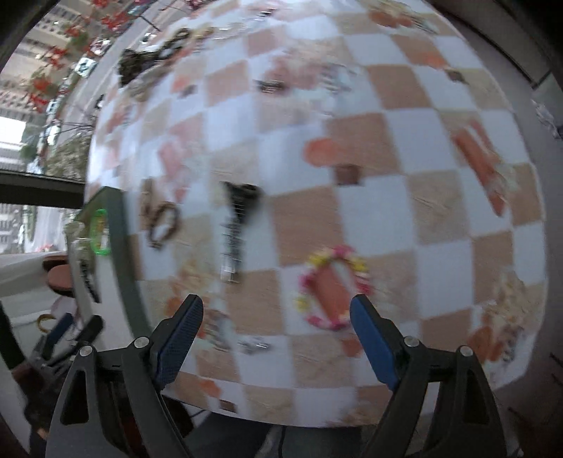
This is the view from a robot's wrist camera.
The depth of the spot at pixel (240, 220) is 20.2 cm.
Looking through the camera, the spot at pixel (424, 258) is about 15.7 cm away.
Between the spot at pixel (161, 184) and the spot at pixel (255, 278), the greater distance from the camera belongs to the spot at pixel (161, 184).
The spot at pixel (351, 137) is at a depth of 17.6 cm.
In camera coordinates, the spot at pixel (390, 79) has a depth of 15.8 cm.
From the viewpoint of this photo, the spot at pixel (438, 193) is 15.1 cm away.
